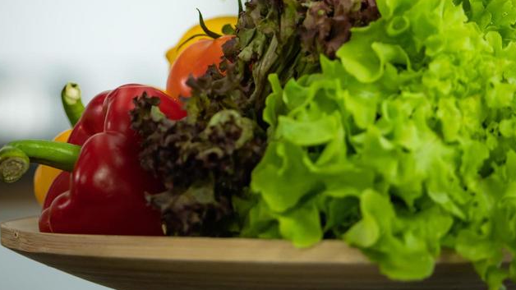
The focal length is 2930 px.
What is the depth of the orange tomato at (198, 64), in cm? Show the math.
Edge pixels: (226, 36), (171, 96)
Physical size ≈ 4.5 cm
Size in pixels = √((226 − 171)² + (96 − 36)²) = 81 px
Depth = focal length × physical size ÷ size in pixels = 2930 × 4.5 ÷ 81 = 162.8 cm
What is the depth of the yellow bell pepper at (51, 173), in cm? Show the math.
Edge pixels: (71, 131), (34, 195)
Physical size ≈ 4.2 cm
Size in pixels = √((71 − 34)² + (195 − 131)²) = 74 px
Depth = focal length × physical size ÷ size in pixels = 2930 × 4.2 ÷ 74 = 166.3 cm
